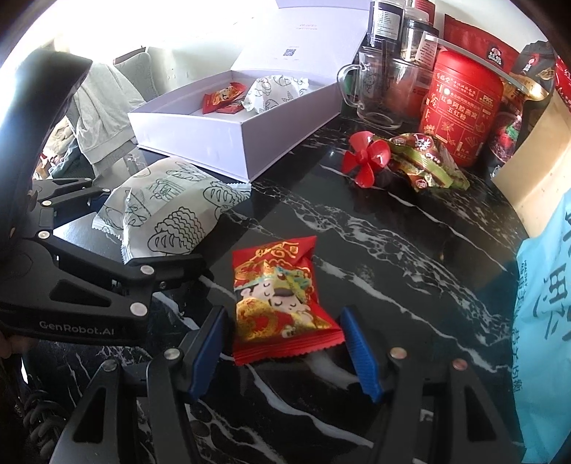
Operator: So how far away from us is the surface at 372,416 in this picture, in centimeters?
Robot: 8 centimeters
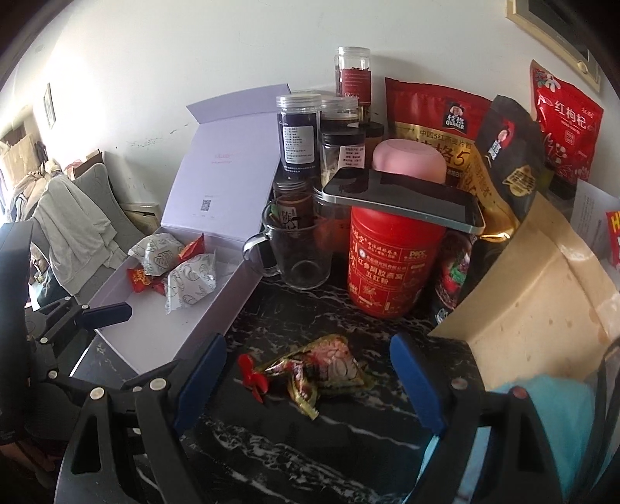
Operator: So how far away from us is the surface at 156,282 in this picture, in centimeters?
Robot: 34 centimeters
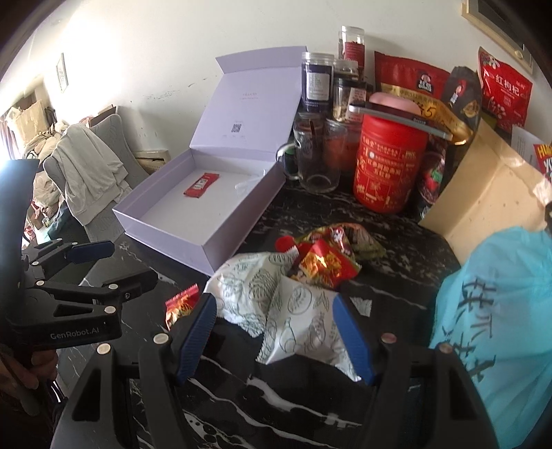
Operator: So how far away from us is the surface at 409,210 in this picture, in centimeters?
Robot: 31 centimeters
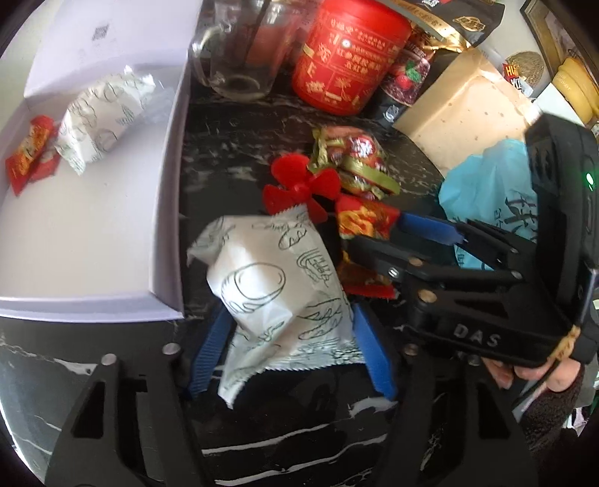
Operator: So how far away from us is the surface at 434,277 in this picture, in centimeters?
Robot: 9 centimeters
